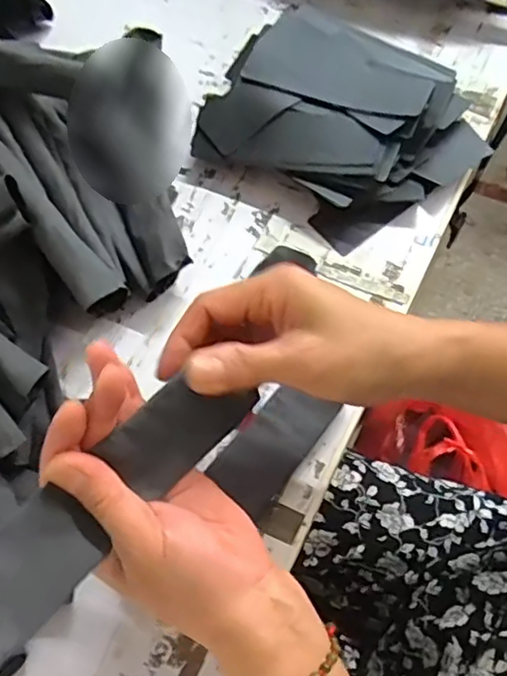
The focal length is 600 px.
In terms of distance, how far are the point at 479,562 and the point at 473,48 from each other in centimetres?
45.1

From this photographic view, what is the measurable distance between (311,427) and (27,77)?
11.97 inches

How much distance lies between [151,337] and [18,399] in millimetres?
113

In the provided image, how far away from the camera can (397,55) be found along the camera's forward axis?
535mm

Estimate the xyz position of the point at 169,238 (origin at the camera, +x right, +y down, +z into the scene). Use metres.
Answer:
(-0.061, -0.069, 0.448)

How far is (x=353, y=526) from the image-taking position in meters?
0.522

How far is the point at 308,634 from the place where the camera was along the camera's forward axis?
0.293 metres

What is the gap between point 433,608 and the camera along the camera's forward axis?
0.429m

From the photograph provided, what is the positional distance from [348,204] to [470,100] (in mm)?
166

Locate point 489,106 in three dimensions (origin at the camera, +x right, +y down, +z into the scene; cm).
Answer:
(20.2, -19.4, 54.2)

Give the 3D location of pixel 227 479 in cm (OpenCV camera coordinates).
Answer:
(-1.7, 9.5, 39.3)

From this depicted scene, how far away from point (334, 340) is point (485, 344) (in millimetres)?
90

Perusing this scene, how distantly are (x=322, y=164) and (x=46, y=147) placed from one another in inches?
7.90

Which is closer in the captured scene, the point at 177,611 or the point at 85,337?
the point at 177,611

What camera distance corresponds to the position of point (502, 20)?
0.588 m

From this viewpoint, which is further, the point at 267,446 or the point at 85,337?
the point at 85,337

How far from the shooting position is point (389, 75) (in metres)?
0.513

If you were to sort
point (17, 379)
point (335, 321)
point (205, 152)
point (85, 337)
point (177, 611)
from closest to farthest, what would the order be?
point (177, 611) → point (335, 321) → point (17, 379) → point (85, 337) → point (205, 152)

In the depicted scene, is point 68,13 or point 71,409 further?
point 68,13

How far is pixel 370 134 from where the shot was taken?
48.2cm

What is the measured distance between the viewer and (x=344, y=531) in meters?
0.521

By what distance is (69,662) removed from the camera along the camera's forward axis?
13.67 inches

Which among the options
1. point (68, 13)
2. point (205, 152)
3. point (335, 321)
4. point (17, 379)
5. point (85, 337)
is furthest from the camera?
point (68, 13)
